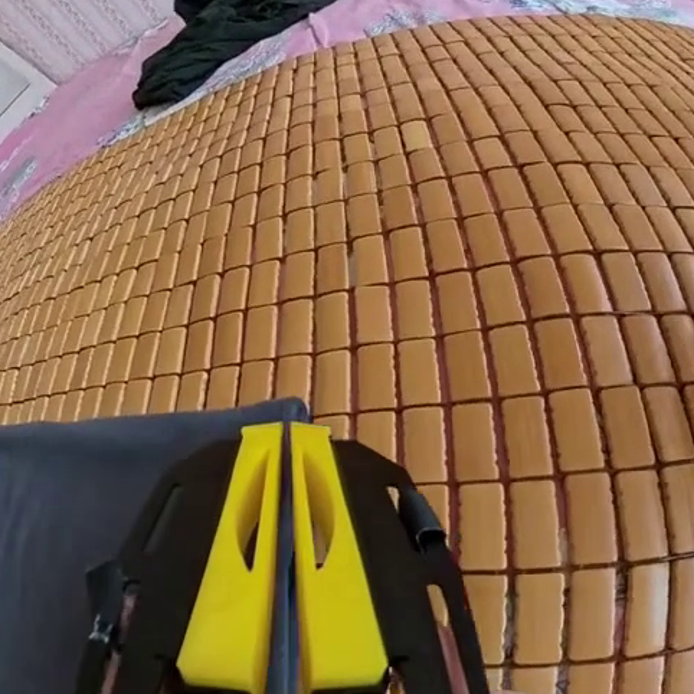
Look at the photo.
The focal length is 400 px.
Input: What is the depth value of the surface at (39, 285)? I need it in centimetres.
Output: I'd say 38.6 centimetres.
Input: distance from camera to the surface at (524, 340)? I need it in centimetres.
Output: The depth is 19.8 centimetres.
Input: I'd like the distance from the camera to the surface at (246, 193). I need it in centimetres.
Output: 32.6 centimetres.
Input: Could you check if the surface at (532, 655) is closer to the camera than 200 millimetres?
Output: yes
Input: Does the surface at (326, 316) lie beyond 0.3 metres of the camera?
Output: no
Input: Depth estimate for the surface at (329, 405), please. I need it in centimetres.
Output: About 21.3 centimetres.
